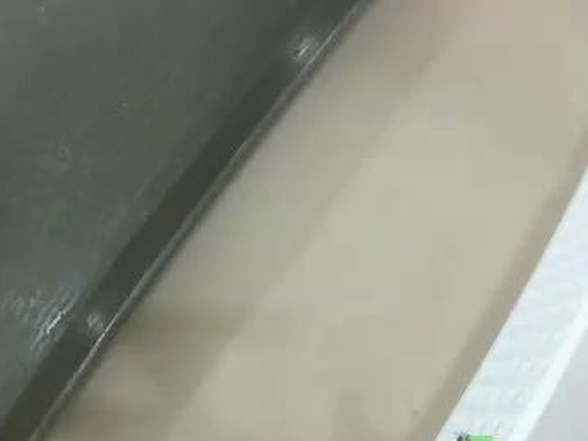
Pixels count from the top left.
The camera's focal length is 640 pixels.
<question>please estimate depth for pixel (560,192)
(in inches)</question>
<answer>About 11.3 inches from the camera.</answer>
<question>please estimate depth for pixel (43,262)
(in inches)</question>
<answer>About 9.2 inches from the camera.</answer>
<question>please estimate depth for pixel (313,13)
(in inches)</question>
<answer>About 11.0 inches from the camera.</answer>
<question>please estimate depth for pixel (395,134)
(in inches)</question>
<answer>About 10.8 inches from the camera.</answer>
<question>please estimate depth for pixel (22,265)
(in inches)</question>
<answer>About 9.2 inches from the camera.</answer>
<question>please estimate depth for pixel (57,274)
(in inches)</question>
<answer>About 9.2 inches from the camera.</answer>
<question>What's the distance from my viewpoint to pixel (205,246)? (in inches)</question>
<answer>It's roughly 9.8 inches from the lens.</answer>
